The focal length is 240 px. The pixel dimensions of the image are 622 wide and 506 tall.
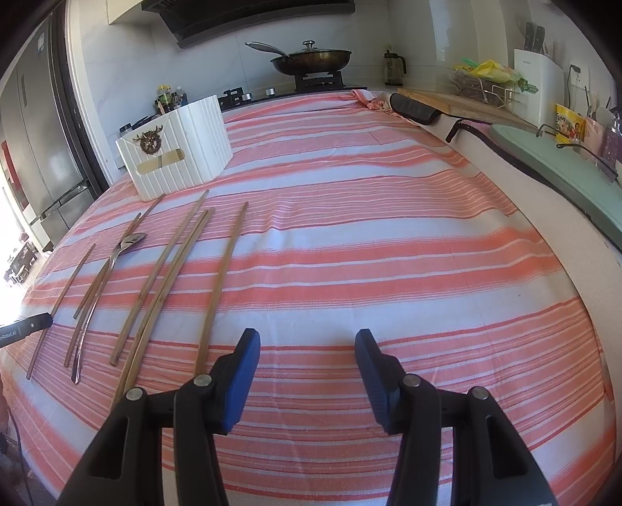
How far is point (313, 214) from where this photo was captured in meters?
0.215

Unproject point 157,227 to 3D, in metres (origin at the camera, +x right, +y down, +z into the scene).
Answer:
(-0.189, -0.035, 0.253)

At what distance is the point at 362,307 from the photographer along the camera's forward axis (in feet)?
0.449

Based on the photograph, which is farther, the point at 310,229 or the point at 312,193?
the point at 312,193

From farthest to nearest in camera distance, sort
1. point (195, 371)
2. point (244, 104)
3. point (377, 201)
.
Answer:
point (244, 104)
point (377, 201)
point (195, 371)

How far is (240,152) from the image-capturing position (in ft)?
1.318

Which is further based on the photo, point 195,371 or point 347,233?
point 347,233

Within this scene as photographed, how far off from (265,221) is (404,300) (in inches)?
5.57

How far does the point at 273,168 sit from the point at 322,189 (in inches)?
4.01

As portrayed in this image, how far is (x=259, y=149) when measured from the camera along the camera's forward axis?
0.391 metres

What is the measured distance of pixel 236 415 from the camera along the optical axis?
6.4 cm

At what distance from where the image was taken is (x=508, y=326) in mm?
105

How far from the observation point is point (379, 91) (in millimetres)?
584

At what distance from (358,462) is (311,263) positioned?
5.06 inches

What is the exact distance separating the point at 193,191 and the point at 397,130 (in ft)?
1.170

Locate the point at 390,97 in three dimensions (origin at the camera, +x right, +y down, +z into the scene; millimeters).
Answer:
(202, -399, 498)

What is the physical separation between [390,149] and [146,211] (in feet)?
1.189

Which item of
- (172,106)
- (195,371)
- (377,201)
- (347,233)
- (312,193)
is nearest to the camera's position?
(195,371)

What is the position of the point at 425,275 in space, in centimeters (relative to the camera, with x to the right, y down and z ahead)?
(7.7, 1.4, 14.7)

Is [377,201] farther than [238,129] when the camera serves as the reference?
No

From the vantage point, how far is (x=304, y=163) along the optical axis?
30.8cm

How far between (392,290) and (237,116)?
705 millimetres

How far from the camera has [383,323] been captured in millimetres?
127
